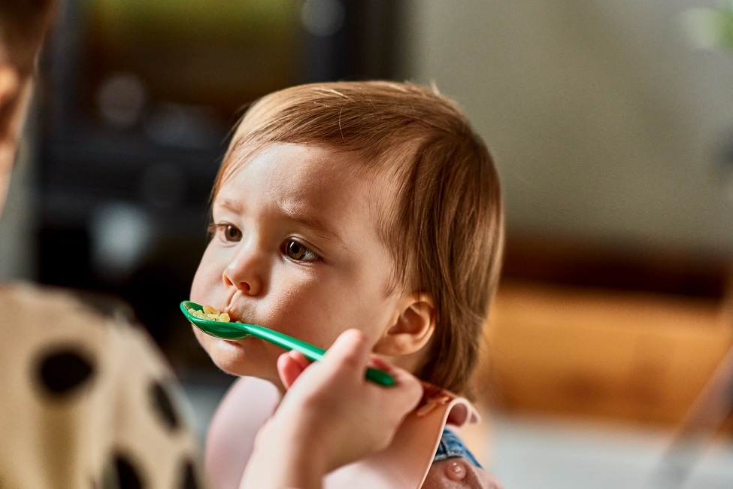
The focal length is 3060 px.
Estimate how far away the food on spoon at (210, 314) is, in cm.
164.8
